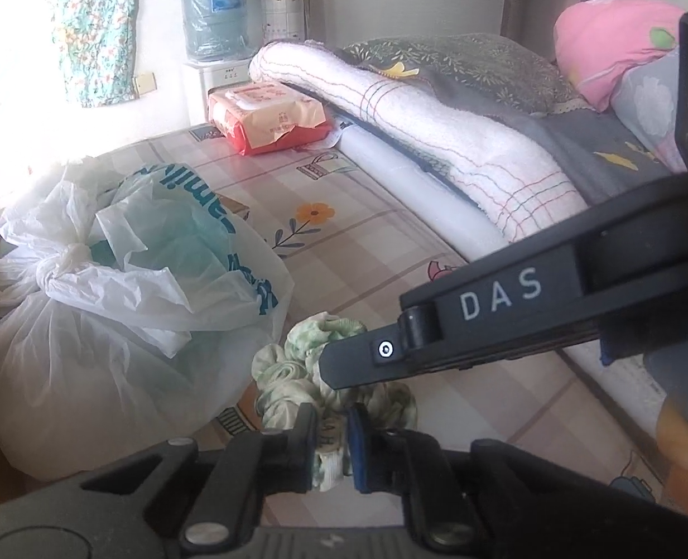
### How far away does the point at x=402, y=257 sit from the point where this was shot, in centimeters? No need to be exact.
About 34 cm.

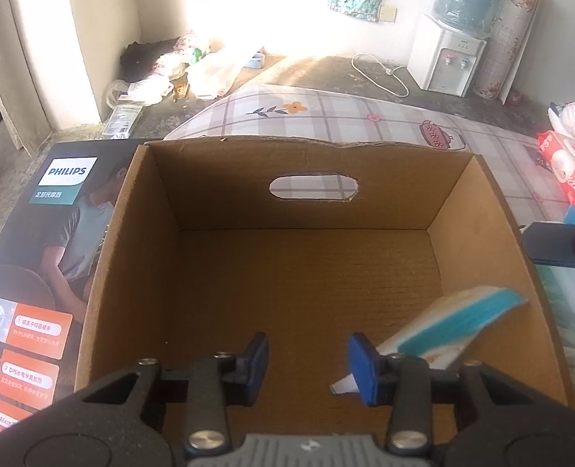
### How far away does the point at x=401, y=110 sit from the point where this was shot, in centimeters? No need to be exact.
About 51 cm.

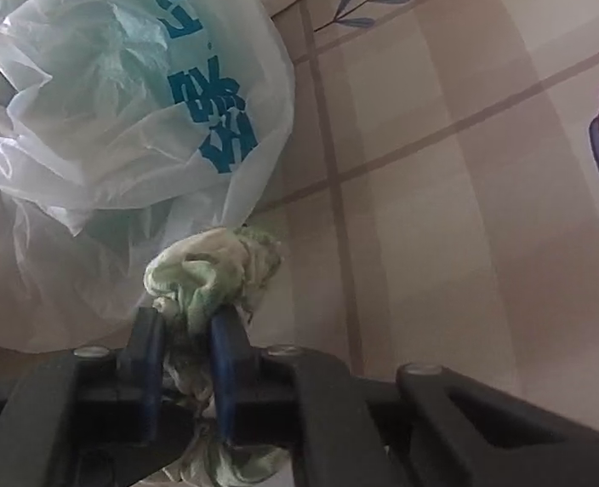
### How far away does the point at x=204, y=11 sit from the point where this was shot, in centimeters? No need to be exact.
About 23 cm.

